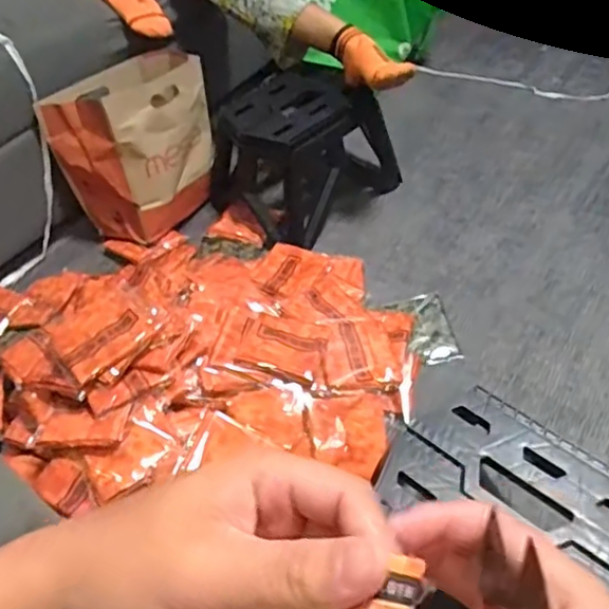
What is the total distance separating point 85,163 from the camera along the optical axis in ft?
3.916

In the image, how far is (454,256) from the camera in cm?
119.3

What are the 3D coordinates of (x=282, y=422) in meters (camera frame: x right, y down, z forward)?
(-0.032, 0.173, 0.913)

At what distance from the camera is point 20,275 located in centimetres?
128.3

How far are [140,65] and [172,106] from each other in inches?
5.00

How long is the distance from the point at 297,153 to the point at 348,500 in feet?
3.244

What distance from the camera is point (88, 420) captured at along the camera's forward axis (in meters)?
0.864

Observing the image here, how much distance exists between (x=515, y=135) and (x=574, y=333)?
56.1 centimetres

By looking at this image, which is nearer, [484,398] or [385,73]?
[484,398]

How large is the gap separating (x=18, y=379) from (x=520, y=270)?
875mm

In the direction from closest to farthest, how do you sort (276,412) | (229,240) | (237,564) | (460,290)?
(237,564) → (276,412) → (460,290) → (229,240)

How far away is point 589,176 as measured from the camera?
1.302 metres

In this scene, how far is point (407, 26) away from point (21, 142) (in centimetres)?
94.8

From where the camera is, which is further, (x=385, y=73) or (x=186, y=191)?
(x=186, y=191)

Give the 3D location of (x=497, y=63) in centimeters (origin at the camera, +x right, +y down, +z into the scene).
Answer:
(49.4, -61.5, 159.7)

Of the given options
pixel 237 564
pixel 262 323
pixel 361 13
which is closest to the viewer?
pixel 237 564

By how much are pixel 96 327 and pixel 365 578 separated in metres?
0.785

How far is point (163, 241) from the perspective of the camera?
1.261 meters

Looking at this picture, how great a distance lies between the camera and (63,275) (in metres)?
1.250

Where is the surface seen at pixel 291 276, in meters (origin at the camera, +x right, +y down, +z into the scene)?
(-0.024, -0.051, 1.129)

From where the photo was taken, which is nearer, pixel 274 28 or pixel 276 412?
pixel 276 412

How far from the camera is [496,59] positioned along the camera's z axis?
5.233ft

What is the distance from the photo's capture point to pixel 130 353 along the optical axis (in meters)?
0.885
